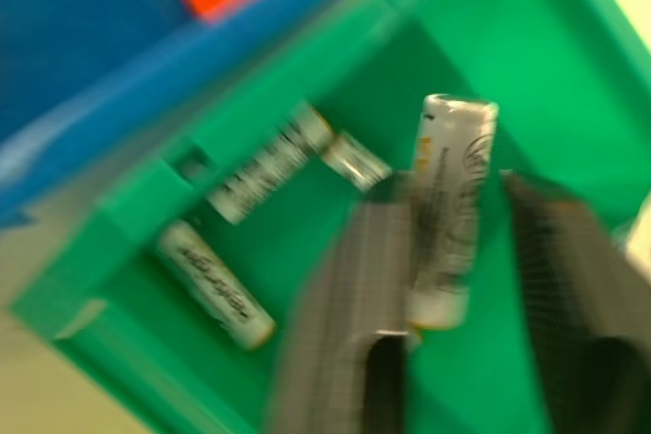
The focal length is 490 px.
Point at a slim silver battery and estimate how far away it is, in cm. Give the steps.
Pixel: (450, 208)
Opposite edges: (424, 329), (462, 100)
Span in the image = √((462 − 424)² + (329 − 100)²) = 232 px
Actual span ≈ 4.9 cm
Depth = focal length × actual span / span in the image = 490 × 4.9 / 232 = 10.3 cm
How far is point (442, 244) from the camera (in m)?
0.100
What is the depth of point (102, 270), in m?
0.100
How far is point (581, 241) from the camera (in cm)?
6.8
